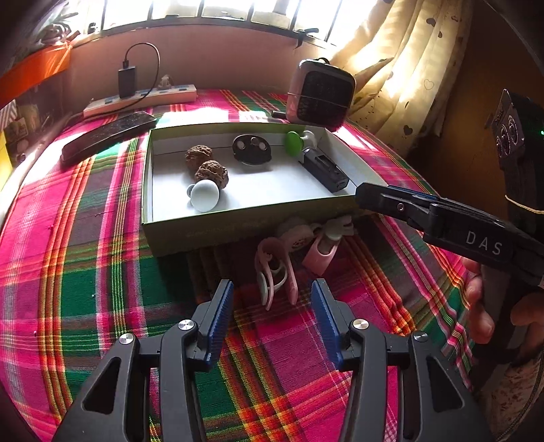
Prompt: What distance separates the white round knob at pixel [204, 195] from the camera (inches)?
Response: It's roughly 6.1 in from the lens.

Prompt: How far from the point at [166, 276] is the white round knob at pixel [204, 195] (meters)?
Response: My estimate is 0.067 m.

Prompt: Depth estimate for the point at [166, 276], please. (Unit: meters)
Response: I'd say 0.128 m.

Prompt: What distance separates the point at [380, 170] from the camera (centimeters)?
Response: 31.9 cm.

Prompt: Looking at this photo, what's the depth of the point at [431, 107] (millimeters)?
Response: Roughly 608 mm from the viewpoint.

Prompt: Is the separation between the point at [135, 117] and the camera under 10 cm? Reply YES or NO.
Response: NO

